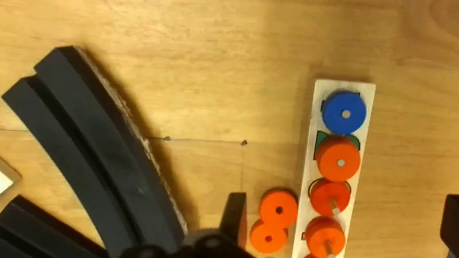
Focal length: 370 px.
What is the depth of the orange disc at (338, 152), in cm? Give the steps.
Physical span ~ 3.9 cm
Edge pixels: (338, 136), (338, 181)
Apparent span = 181 - 136 = 45 px
Distance from the camera = focal length * physical span / apparent span = 370 * 3.9 / 45 = 32.1 cm
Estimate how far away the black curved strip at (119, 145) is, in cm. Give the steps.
Physical span ~ 3.4 cm
Edge pixels: (98, 159), (137, 135)
Apparent span = sqrt((137 - 98)**2 + (159 - 135)**2) = 46 px
Distance from the camera = focal length * physical span / apparent span = 370 * 3.4 / 46 = 27.3 cm
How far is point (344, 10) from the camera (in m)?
0.303
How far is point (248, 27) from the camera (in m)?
0.301
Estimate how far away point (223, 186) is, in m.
0.349
